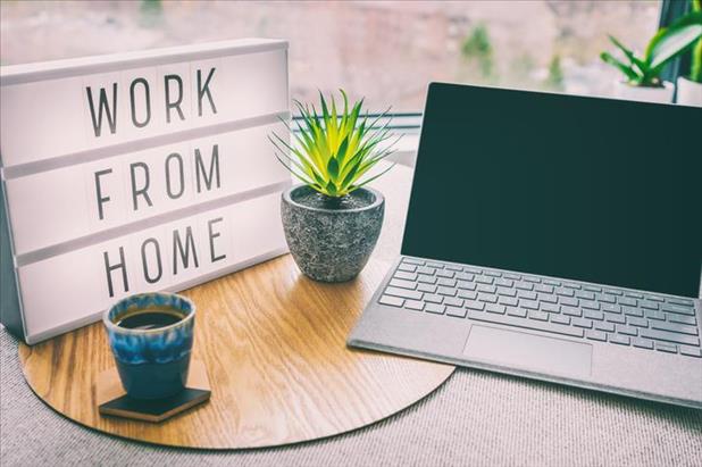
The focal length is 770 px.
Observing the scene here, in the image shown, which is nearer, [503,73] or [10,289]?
[10,289]

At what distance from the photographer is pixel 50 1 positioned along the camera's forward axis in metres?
1.29

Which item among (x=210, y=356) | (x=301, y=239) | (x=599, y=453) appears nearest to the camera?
(x=599, y=453)

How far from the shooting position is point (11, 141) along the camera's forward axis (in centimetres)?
73

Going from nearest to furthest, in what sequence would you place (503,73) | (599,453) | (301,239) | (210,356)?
(599,453) < (210,356) < (301,239) < (503,73)

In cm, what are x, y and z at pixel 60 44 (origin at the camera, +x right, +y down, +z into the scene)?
(-50, -32, 132)

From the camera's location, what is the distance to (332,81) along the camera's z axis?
1.54 metres

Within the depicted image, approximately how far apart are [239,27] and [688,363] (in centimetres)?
101

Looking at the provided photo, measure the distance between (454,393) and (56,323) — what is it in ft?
1.37

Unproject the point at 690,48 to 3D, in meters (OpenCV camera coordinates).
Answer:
(0.68, -0.37, 1.53)

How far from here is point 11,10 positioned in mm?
1263

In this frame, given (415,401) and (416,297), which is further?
(416,297)

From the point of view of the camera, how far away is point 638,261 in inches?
36.1

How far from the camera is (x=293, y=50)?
59.4 inches

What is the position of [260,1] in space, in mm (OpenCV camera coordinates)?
(-170, -436, 1447)

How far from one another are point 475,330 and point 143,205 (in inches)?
15.3

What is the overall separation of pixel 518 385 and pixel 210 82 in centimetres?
48

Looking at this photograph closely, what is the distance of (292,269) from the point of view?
3.23 ft

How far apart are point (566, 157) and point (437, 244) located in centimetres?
19

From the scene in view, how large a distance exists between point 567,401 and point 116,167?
0.52 m

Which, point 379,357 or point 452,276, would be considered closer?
point 379,357

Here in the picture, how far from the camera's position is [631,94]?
1.44m

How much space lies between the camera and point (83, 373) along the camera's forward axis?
74 centimetres
